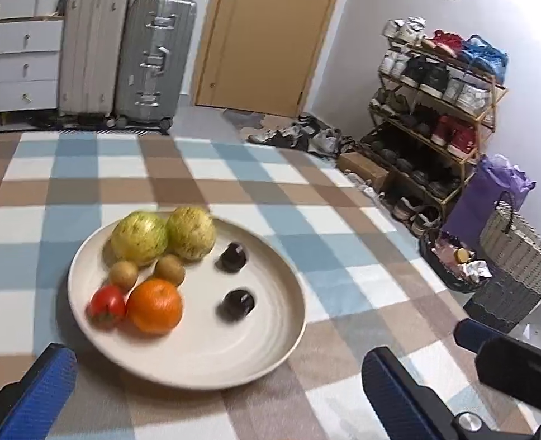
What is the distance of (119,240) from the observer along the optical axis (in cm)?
27.0

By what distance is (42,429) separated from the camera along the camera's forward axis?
6.8cm

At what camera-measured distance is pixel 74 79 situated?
1409 mm

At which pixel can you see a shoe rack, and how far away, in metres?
(435, 110), 1.609 metres

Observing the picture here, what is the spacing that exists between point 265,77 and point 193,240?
242.7 centimetres

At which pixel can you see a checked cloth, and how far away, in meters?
[5, 245], 0.257 meters

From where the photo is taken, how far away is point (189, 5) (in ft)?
4.743

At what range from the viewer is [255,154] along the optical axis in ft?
2.004

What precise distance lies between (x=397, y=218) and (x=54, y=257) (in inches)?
66.73

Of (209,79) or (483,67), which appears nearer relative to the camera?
(483,67)

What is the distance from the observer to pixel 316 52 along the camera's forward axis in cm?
249.4

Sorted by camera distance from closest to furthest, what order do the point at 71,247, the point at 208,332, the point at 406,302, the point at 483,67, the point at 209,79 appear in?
the point at 208,332 < the point at 71,247 < the point at 406,302 < the point at 483,67 < the point at 209,79

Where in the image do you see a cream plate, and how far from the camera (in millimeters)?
(228,360), 243 millimeters

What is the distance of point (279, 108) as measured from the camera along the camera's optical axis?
2692mm

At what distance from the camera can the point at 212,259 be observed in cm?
33.4

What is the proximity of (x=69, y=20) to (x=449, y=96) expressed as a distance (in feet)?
5.954

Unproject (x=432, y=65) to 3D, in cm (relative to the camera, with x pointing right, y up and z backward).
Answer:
(82.2, 76.1, -144.4)

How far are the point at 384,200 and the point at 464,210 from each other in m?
0.481

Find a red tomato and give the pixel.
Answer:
(105, 307)

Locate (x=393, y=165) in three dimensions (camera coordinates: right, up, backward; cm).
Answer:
(65.2, 29.0, -172.9)

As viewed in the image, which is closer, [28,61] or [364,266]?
[364,266]
